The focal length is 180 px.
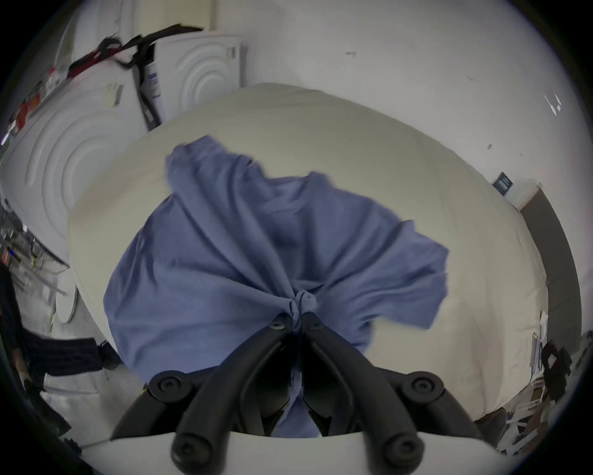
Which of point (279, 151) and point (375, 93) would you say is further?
point (375, 93)

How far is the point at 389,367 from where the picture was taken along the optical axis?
0.160 m

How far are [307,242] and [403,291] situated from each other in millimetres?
144

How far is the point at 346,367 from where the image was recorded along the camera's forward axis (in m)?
0.055

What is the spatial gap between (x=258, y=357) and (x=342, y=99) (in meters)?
1.044

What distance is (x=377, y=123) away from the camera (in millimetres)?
560

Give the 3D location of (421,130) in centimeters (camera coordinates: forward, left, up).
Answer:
(70.5, -70.3, 60.7)

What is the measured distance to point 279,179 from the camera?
0.281m

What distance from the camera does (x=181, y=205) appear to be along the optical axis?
0.231 meters

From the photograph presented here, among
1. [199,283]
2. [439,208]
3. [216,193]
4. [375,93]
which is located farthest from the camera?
[375,93]

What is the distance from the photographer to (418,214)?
0.983 ft

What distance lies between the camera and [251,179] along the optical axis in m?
0.280

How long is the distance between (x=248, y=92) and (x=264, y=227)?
2.594ft

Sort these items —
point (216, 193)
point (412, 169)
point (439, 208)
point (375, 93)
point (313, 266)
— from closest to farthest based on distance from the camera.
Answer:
point (313, 266) < point (216, 193) < point (439, 208) < point (412, 169) < point (375, 93)

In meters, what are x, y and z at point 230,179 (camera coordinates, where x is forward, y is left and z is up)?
(0.269, 0.111, 0.098)

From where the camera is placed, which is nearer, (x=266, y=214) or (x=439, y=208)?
(x=266, y=214)

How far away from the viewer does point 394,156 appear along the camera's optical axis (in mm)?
409

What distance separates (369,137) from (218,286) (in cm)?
54.5

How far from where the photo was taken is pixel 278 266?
19.2cm

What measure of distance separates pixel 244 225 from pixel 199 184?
0.406 ft

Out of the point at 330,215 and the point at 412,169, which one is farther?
the point at 412,169

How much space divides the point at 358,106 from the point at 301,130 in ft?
1.777

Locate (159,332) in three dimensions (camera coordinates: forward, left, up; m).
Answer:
(0.149, 0.165, -0.114)
